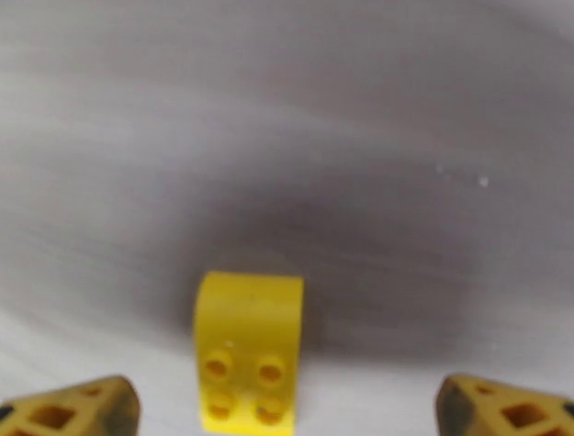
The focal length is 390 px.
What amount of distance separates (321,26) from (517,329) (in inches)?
5.12

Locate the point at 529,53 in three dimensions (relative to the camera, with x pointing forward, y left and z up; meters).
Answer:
(0.105, -0.086, 0.058)

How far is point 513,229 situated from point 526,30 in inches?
2.87

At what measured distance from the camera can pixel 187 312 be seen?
0.129m

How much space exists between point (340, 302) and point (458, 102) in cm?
7.7

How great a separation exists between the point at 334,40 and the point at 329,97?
1.9cm

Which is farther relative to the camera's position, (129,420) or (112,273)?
(112,273)

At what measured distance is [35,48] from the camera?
11.9 centimetres

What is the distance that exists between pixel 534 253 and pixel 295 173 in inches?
3.60

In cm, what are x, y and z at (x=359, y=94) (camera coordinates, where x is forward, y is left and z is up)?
(11.4, -2.2, 3.8)

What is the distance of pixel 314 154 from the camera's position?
0.118 metres

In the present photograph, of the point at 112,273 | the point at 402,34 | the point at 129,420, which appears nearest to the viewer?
the point at 129,420

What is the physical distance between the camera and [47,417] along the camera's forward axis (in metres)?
0.067

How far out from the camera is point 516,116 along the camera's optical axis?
0.110m

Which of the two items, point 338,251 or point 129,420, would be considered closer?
point 129,420

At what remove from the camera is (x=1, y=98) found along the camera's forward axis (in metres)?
0.123

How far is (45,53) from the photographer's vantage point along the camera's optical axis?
11.9cm

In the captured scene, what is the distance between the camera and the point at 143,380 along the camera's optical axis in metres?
0.136

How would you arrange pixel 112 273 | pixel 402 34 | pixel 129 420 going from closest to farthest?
pixel 129 420, pixel 402 34, pixel 112 273

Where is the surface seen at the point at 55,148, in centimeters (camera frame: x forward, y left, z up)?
(12.4, 8.8, 2.6)

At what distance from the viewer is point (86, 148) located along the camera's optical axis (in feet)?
0.404

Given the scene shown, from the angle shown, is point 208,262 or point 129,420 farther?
point 208,262

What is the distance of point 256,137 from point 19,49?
0.115 meters
